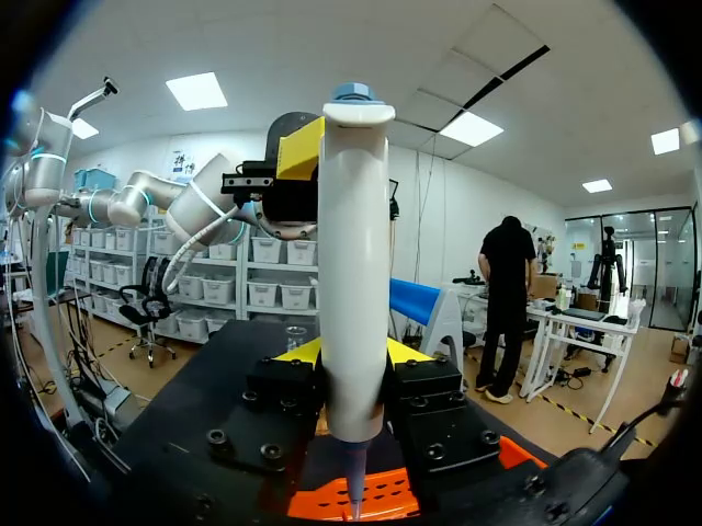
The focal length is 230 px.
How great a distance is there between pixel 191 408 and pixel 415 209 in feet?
9.903

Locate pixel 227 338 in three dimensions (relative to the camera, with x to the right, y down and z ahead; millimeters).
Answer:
(-451, 289, 691)

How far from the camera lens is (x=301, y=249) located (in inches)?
83.07

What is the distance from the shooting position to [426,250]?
9.807 feet

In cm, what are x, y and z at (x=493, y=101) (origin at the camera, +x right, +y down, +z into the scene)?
(132.7, -149.8, 156.2)

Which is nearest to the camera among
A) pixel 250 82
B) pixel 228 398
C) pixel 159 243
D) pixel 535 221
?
pixel 228 398

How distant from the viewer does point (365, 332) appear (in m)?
0.076

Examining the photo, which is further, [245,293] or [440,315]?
[245,293]

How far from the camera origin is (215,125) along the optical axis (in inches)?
87.19

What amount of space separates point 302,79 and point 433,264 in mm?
2711

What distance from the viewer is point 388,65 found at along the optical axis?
4.557 ft

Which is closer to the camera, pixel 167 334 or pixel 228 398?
pixel 228 398

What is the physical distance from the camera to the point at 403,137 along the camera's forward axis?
2.658m

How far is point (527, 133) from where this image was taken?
1.876 m

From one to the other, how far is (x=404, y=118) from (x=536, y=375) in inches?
112.45

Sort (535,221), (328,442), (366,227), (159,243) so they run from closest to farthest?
(366,227) → (328,442) → (159,243) → (535,221)

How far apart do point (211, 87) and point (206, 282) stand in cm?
193.0

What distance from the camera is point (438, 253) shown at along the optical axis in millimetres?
3040

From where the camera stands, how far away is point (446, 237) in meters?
3.083

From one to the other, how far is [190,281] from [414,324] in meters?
2.695

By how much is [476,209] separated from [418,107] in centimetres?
194.7

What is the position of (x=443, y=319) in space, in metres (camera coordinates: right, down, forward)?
(0.142, 0.102, 0.344)

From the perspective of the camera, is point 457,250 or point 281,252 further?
point 457,250
